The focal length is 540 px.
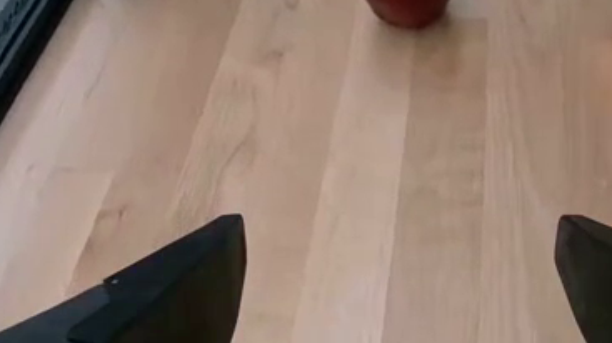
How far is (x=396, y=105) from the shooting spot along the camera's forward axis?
1.114 feet

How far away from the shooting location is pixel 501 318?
10.25 inches

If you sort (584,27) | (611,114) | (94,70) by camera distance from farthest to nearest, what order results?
(94,70)
(584,27)
(611,114)

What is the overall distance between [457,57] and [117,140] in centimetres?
23.6

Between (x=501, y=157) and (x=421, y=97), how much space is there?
0.065 meters

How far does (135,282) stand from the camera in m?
0.081

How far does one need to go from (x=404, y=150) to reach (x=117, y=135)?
0.650 ft

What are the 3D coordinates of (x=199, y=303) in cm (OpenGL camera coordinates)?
(-1.6, -2.1, -8.7)

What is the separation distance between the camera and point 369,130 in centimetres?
33.6

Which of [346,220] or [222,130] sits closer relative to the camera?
[346,220]

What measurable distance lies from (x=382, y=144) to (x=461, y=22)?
0.110m

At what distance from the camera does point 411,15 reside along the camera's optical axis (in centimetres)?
34.6

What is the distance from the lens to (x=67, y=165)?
0.379m

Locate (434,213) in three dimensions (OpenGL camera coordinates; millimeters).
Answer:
(72, -24, -297)

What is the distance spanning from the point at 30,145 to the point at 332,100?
21.7 cm

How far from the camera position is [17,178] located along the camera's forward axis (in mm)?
384

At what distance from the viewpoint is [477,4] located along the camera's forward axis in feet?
1.203

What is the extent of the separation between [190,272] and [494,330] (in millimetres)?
215

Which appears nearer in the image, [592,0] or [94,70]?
[592,0]

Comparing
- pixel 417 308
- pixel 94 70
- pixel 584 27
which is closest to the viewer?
pixel 417 308

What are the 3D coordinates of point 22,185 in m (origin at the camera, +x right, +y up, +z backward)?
(-0.189, -0.009, -0.380)

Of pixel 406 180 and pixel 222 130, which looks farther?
pixel 222 130

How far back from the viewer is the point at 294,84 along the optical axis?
36.9 centimetres
